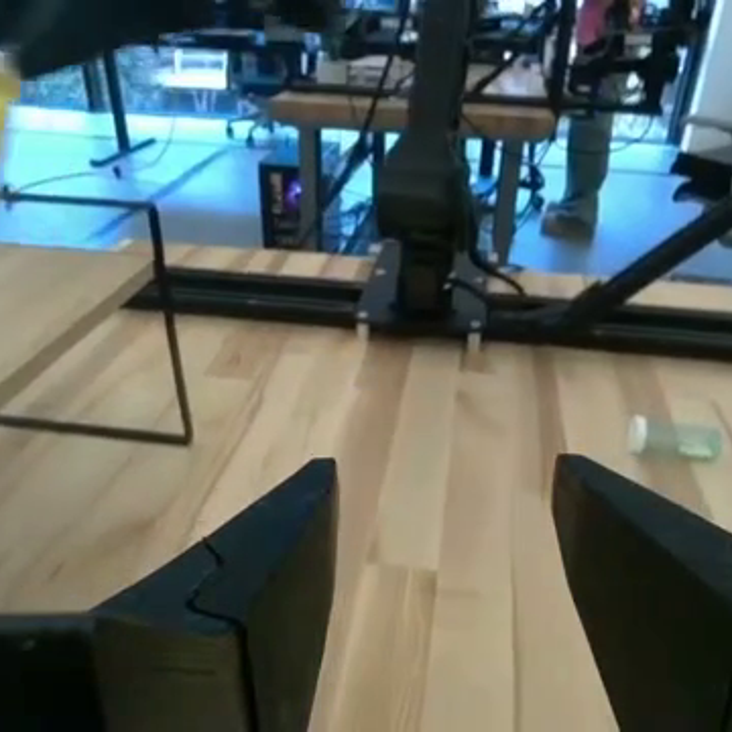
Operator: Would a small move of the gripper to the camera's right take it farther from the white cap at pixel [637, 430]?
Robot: no
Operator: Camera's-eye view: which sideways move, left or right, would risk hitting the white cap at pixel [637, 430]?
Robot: right
